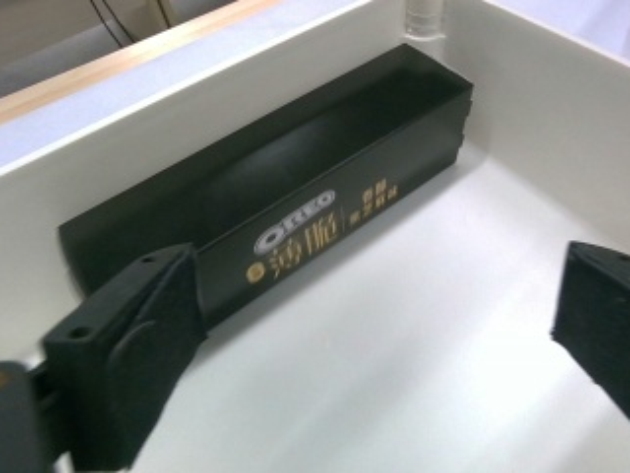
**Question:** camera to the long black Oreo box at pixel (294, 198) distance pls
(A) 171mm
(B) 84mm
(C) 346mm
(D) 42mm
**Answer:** (A)

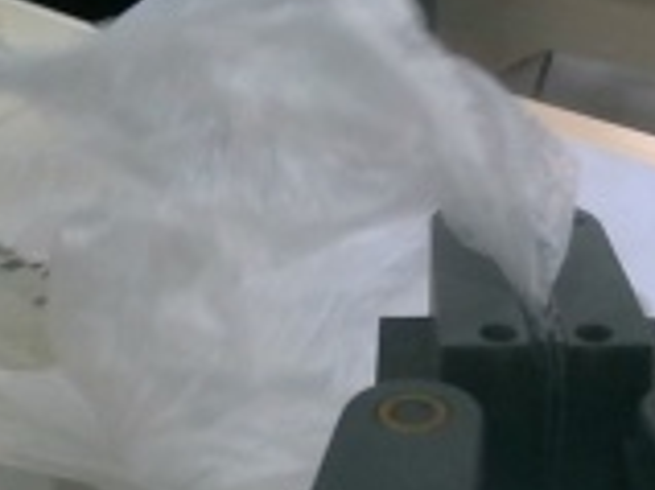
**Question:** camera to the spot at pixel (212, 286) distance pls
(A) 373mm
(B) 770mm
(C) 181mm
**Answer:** (C)

